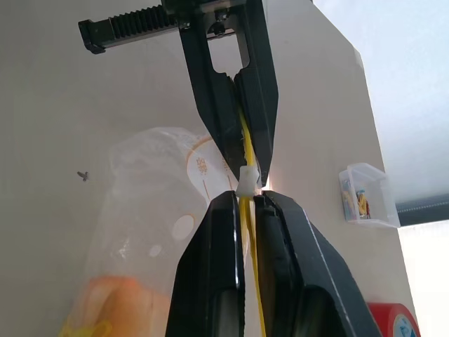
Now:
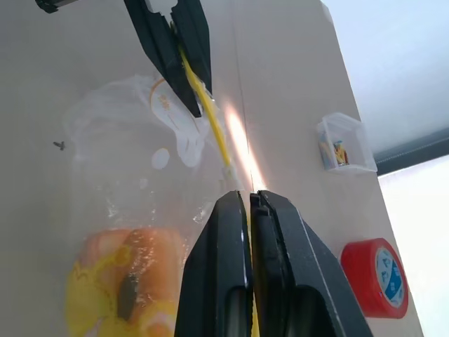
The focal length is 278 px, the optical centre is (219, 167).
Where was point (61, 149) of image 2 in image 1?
[84, 179]
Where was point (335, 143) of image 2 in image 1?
[358, 192]
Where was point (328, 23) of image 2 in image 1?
[358, 69]
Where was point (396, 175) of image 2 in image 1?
[416, 229]
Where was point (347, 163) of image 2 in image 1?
[368, 215]
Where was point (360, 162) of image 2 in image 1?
[382, 217]
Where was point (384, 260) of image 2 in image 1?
[402, 328]
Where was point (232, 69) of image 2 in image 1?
hidden
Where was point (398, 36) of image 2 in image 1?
[428, 89]
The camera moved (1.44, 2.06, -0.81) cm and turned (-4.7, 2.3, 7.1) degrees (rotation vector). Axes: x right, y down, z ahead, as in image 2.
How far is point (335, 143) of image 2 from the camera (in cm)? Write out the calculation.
Match in image 1: (358, 192)
Lens distortion: small
With the camera's turn undone = (358, 192) rotated by (4.7, -2.3, -7.1) degrees = (345, 153)
Disparity in x = 345 - 335 = 10 px
Pixels from centre = 345 - 219 = 126 px
Depth = (focal length * move right - pixels from centre * move ahead) / disparity = (278 * 1.44 - 126 * (-0.81)) / 10 = (400.32 - (-102.06)) / 10 = 502.38 / 10 = 50.2 cm
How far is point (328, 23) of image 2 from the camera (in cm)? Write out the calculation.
Match in image 1: (358, 69)
Lens distortion: small
With the camera's turn undone = (358, 69) rotated by (4.7, -2.3, -7.1) degrees = (334, 28)
Disparity in x = 334 - 328 = 6 px, too small to triangulate
Depth by eye ≈ 77.7 cm
